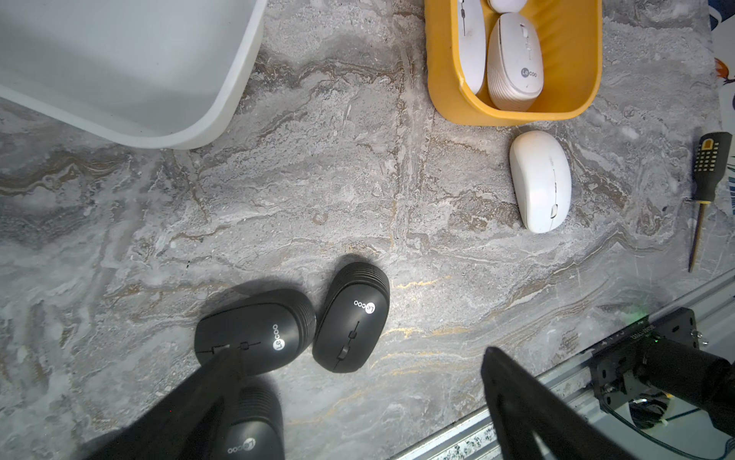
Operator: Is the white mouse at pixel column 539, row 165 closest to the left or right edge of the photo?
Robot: Right
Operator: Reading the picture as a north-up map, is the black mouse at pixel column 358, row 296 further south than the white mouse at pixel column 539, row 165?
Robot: Yes
